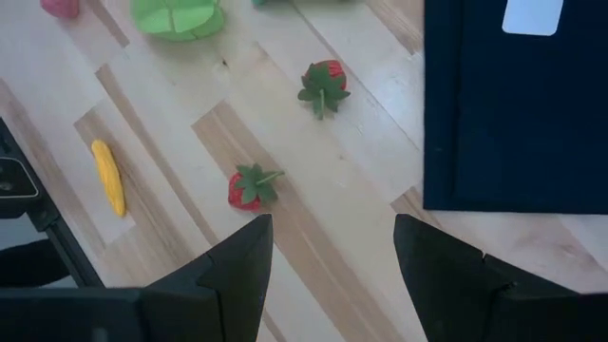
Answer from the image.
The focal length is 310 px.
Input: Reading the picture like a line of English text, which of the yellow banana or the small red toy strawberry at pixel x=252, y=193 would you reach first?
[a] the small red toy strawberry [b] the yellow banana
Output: b
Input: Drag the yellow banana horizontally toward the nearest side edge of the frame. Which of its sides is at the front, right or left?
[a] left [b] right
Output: a
